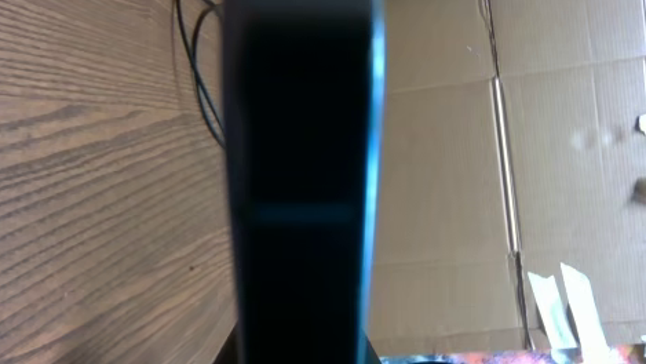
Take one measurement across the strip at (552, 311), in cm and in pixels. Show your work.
True size ≈ 17.1 cm
Endpoints: (540, 275), (564, 347)
Size in pixels = √((564 − 540)² + (347 − 275)²) = 76 px
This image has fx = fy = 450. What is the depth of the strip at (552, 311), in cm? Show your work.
Distance = focal length × true size ÷ size in pixels = 450 × 17.1 ÷ 76 = 101.3 cm
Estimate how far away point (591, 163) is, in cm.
94.8
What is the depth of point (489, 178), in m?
0.98
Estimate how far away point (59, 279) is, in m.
0.24
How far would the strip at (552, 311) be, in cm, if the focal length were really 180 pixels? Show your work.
Distance = focal length × true size ÷ size in pixels = 180 × 17.1 ÷ 76 = 40.5 cm
